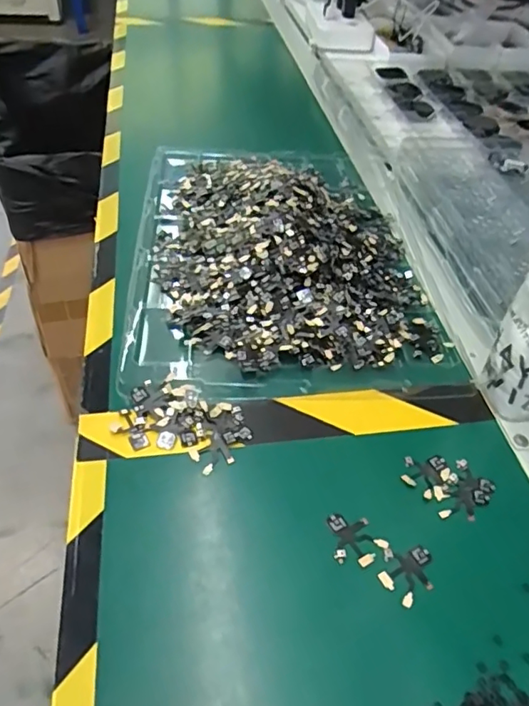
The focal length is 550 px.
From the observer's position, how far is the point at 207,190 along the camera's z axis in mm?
594

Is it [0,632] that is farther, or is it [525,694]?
[0,632]

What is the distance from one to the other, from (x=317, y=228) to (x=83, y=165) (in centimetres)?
56.6

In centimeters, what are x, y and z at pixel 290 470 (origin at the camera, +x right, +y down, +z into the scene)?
(1.7, 7.8, 36.8)

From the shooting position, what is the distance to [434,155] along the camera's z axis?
631mm

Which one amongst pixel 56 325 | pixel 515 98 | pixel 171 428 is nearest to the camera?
pixel 171 428

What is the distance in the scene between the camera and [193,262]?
1.666 feet

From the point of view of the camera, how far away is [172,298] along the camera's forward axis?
475mm

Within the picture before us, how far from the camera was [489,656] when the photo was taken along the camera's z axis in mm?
297

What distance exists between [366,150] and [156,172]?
10.19 inches

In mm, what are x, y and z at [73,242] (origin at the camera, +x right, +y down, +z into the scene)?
(-344, -200, 1001)

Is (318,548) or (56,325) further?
(56,325)

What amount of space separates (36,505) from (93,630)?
0.98 m

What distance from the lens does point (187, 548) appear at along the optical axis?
328mm

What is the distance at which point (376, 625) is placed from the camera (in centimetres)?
30.6

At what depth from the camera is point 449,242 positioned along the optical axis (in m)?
0.53

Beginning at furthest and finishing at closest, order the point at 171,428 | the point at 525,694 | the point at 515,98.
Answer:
the point at 515,98 > the point at 171,428 > the point at 525,694

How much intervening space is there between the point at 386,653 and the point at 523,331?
218 mm

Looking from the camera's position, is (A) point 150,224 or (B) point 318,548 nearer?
(B) point 318,548

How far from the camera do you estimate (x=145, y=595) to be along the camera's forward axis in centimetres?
30.9

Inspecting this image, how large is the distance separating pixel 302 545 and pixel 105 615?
4.60 inches

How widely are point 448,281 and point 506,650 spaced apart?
0.31 m

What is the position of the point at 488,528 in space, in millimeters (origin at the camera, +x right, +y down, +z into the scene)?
(141, 111, 349)
